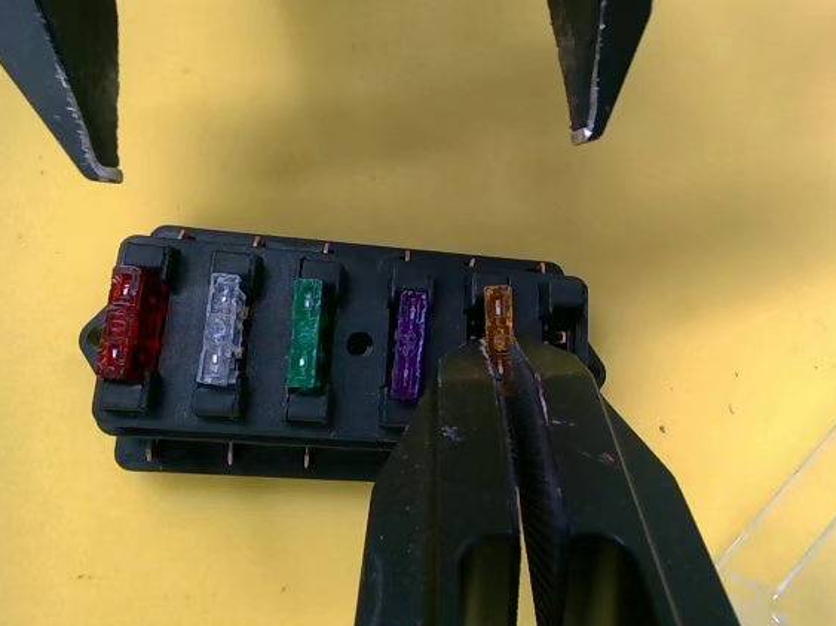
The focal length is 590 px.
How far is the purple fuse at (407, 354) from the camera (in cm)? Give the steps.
True size ≈ 2.2 cm
Opposite edges: (404, 401), (413, 292)
Apparent size = √((413 − 404)² + (401 − 292)²) = 109 px
Distance from the camera = focal length × true size ÷ apparent size = 590 × 2.2 ÷ 109 = 11.9 cm
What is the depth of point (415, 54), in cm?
16.0
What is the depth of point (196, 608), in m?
0.124
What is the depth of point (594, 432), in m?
0.069
